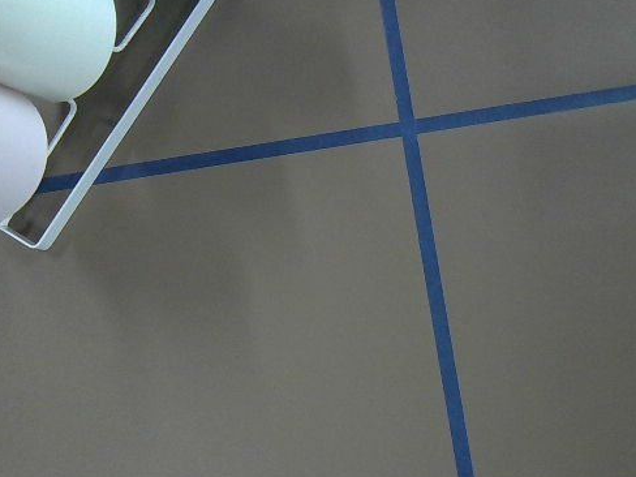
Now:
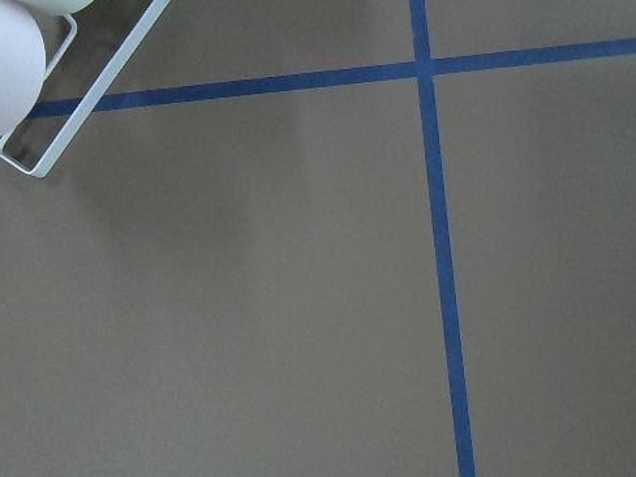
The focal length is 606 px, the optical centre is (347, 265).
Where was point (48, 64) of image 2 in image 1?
[50, 142]
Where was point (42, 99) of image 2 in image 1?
[46, 175]
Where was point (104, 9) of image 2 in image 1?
[102, 88]
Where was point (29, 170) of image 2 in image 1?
[33, 243]
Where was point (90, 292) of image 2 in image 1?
[95, 359]
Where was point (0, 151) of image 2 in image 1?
[6, 228]
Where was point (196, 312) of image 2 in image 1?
[198, 373]
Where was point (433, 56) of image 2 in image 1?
[416, 116]
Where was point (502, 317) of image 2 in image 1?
[498, 364]
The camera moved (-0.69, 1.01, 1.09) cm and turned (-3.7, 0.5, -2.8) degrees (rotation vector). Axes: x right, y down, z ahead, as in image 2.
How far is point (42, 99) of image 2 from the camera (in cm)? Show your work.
Same point in image 1: (46, 175)
Lens distortion: small
Without the rotation = (46, 175) rotated by (3.7, -0.5, 2.8) degrees = (41, 119)
Disparity in y = 119 − 99 = 20 px
Pixels from centre = 119 − 265 = -146 px
Depth = (focal length × move down − pixels from centre × move ahead) / disparity = (606 × 1.01 − (-146) × 1.09) / 20 = (612.06 − (-159.14)) / 20 = 771.2 / 20 = 38.6 cm
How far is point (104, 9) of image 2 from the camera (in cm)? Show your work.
Same point in image 1: (102, 88)
Lens distortion: small
Without the rotation = (102, 88) rotated by (3.7, -0.5, 2.8) degrees = (100, 32)
Disparity in y = 32 − 9 = 23 px
Pixels from centre = 32 − 265 = -233 px
Depth = (focal length × move down − pixels from centre × move ahead) / disparity = (606 × 1.01 − (-233) × 1.09) / 23 = (612.06 − (-253.97)) / 23 = 866.03 / 23 = 37.7 cm
